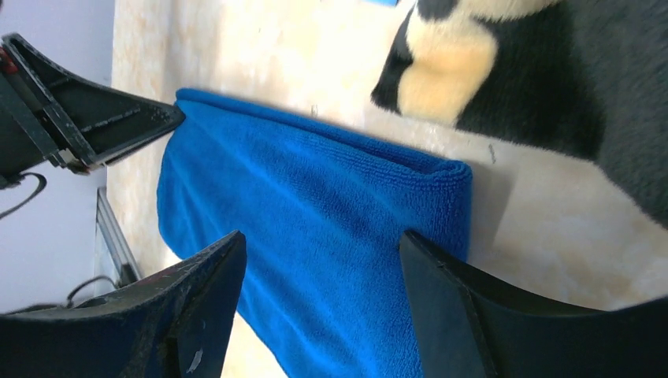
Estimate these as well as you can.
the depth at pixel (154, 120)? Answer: approximately 28.8 cm
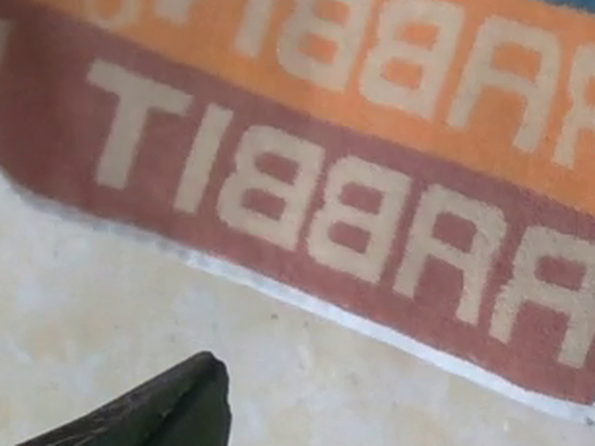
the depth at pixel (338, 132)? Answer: approximately 31.7 cm
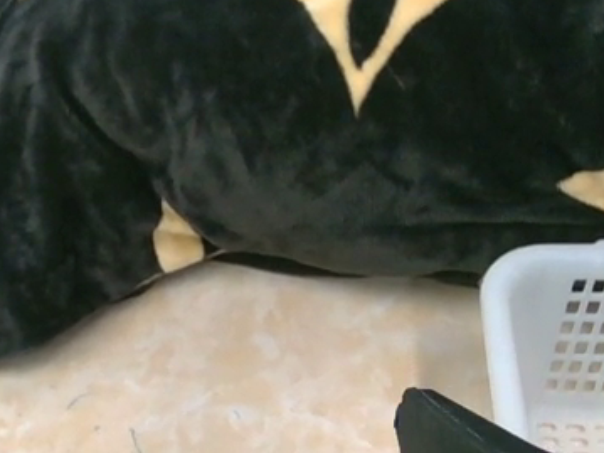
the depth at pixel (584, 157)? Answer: approximately 41.9 cm
